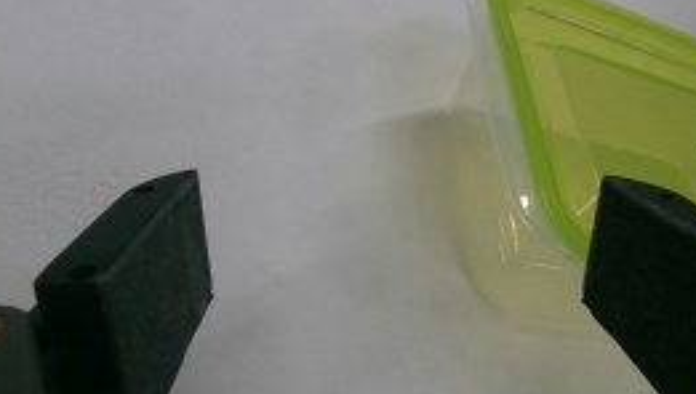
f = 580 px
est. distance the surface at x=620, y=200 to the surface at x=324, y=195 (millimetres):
90
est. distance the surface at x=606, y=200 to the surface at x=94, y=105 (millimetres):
128
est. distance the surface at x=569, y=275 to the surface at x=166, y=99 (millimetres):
139
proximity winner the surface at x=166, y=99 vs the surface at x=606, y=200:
surface at x=606, y=200
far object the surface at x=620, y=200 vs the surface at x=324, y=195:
surface at x=324, y=195
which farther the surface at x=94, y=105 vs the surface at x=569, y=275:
surface at x=569, y=275
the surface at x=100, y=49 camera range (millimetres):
168
